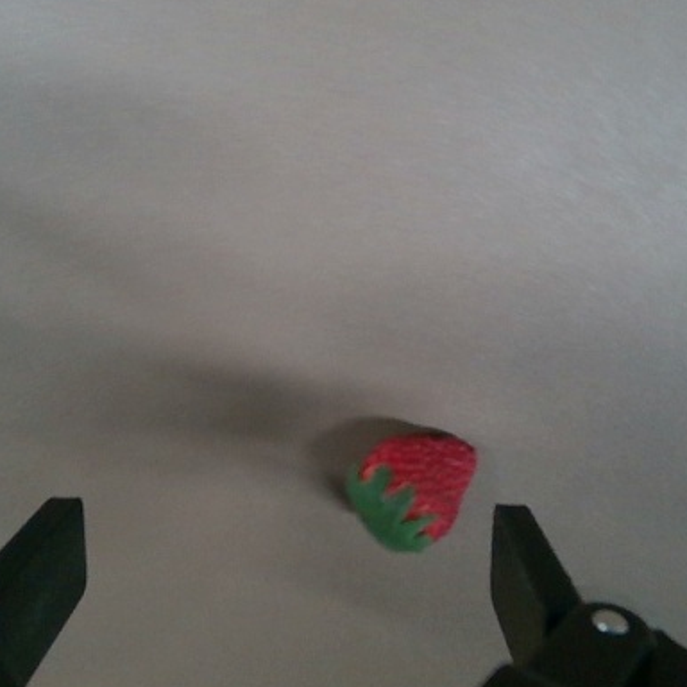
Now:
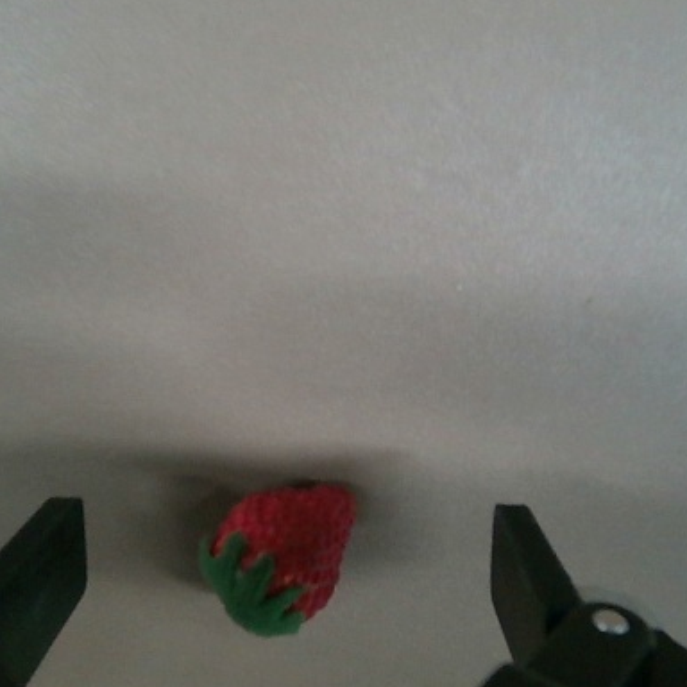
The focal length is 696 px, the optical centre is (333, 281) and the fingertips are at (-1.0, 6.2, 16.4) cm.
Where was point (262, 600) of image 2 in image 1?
[401, 522]
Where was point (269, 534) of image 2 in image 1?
[409, 469]
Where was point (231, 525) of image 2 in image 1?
[378, 458]
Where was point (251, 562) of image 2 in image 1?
[394, 490]
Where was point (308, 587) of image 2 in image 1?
[436, 517]
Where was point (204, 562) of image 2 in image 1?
[352, 485]
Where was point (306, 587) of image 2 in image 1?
[435, 517]
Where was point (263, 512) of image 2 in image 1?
[404, 452]
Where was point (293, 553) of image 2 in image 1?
[429, 488]
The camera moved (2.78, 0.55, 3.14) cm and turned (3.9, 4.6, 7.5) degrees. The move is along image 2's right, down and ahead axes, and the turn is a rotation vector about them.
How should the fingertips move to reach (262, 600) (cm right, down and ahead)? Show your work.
In image 1: (401, 522)
Lens distortion: small
Corrected for the turn = (401, 522) rotated by (-3.9, -4.6, -7.5) degrees = (381, 567)
Disparity in x = 381 - 262 = 119 px
Pixels from centre = 381 - 333 = 48 px
Depth = (focal length * move right - pixels from centre * move ahead) / disparity = (696 * 2.78 - 48 * 3.14) / 119 = (1934.88 - 150.72) / 119 = 1784.16 / 119 = 15.0 cm
Right of the camera = (x - centre x) * depth / focal length = (262 - 333) * 15.0 / 696 = -1.5 cm
Down from the camera = (y - centre y) * depth / focal length = (600 - 281) * 15.0 / 696 = 6.9 cm
From the fingertips = (right, down, depth) - fingertips = (-1.5, 6.9, 15.0) - (-1.0, 6.2, 16.4) = (-0.5, 0.7, -1.4) cm
Between the fingers? yes
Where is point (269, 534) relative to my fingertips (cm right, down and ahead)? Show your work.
In image 1: (409, 469)
Lens distortion: small
Corrected for the turn = (409, 469) rotated by (-3.9, -4.6, -7.5) degrees = (381, 511)
Disparity in x = 381 - 269 = 112 px
Pixels from centre = 381 - 333 = 48 px
Depth = (focal length * move right - pixels from centre * move ahead) / disparity = (696 * 2.78 - 48 * 3.14) / 112 = (1934.88 - 150.72) / 112 = 1784.16 / 112 = 15.9 cm
Right of the camera = (x - centre x) * depth / focal length = (269 - 333) * 15.9 / 696 = -1.5 cm
Down from the camera = (y - centre y) * depth / focal length = (534 - 281) * 15.9 / 696 = 5.8 cm
From the fingertips = (right, down, depth) - fingertips = (-1.5, 5.8, 15.9) - (-1.0, 6.2, 16.4) = (-0.5, -0.4, -0.5) cm
Between the fingers? yes
